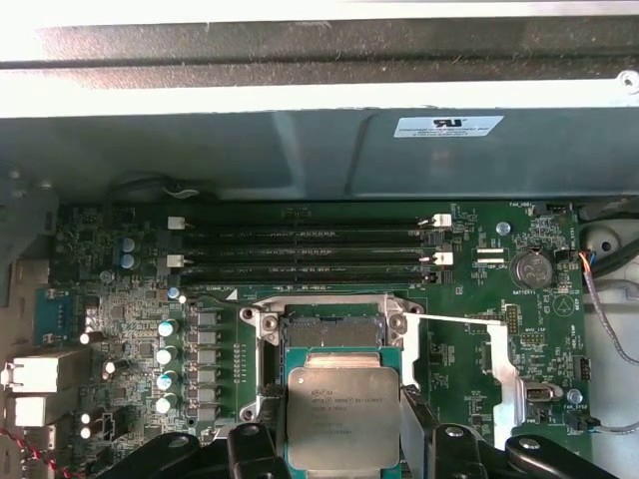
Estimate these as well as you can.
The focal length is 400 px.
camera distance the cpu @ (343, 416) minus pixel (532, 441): 43 millimeters
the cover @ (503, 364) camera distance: 163 millimeters
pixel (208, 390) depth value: 213 millimeters
